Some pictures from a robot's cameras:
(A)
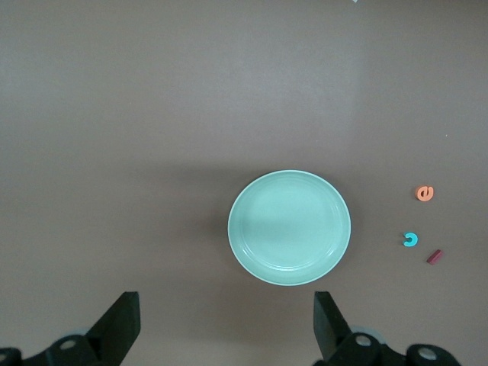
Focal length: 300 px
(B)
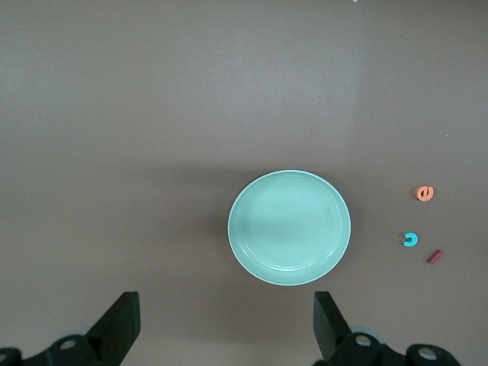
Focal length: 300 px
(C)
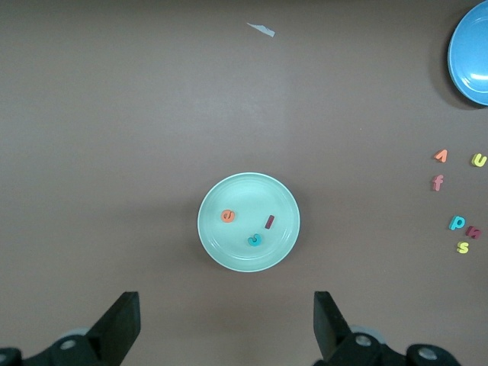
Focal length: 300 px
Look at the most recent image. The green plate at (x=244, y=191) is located 16.6 in from the end effector's fingertips.
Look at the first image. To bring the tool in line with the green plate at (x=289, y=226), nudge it right.
